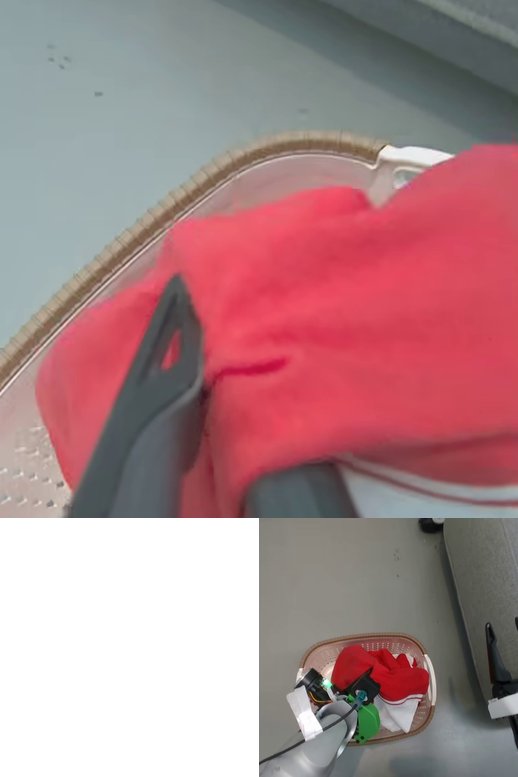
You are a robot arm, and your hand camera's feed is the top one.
The distance from the camera to pixel (502, 70) is 39.0 centimeters.
Seen from the camera, pixel (207, 55) lies at a depth of 50.3 centimeters.
The vector from pixel (116, 472) to pixel (502, 70) has a length of 38.8 centimeters.
From pixel (185, 62) to pixel (275, 30) it is 7.9 centimeters.
The distance from the camera to pixel (116, 472) is 6.8 centimeters.
